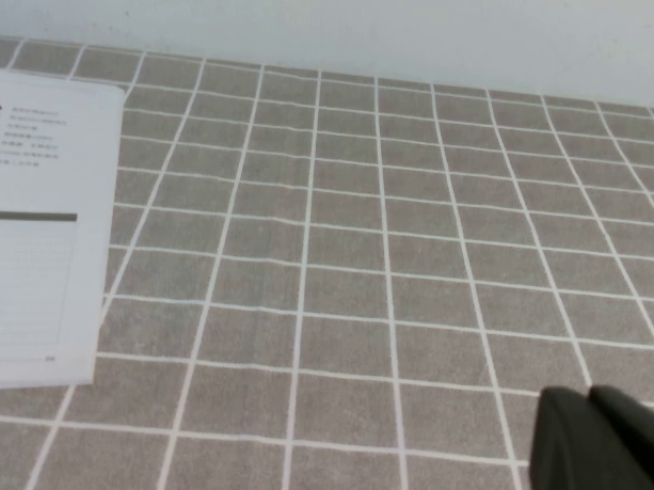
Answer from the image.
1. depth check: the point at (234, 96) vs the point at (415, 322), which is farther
The point at (234, 96).
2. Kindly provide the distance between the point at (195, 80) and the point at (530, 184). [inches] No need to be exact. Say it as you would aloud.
Eleven inches.
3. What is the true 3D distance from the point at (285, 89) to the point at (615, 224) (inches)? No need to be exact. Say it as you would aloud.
Eleven inches.
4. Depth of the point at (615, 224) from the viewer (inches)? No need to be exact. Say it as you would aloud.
Eighteen inches.
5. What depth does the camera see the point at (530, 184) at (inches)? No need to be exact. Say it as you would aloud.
Nineteen inches.
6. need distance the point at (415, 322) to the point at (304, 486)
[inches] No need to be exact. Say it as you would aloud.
Five inches.
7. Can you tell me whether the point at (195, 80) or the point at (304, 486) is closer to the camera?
The point at (304, 486).
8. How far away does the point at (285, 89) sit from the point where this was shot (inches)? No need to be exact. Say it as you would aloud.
Twenty-one inches.
